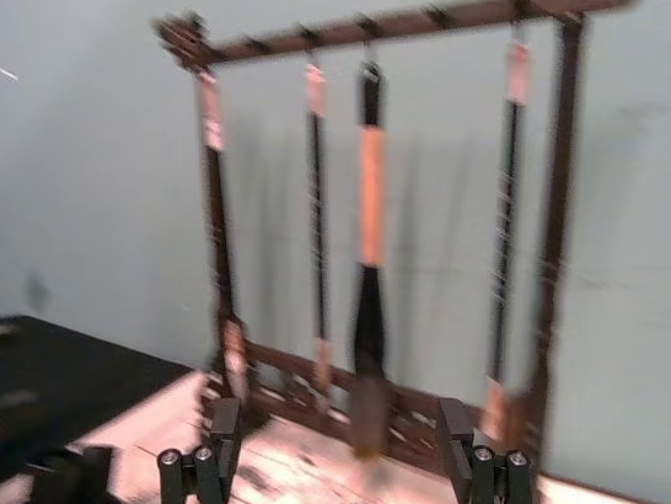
The spot at pixel 611,154 appears at a camera distance of 38.8 cm.
The camera sees the spot at pixel 137,301 at a depth of 75.3 cm.
In this photo, of the spot at pixel 649,468 and the spot at pixel 633,151, the more distant one is the spot at pixel 649,468.
From the lens, the spot at pixel 290,204 is about 55.7 cm away.
Between the spot at pixel 602,23 and the spot at pixel 161,209, the one lying at greater depth is the spot at pixel 161,209.
The vector from the spot at pixel 602,23 to the spot at pixel 633,151 has a length of 9.9 cm.
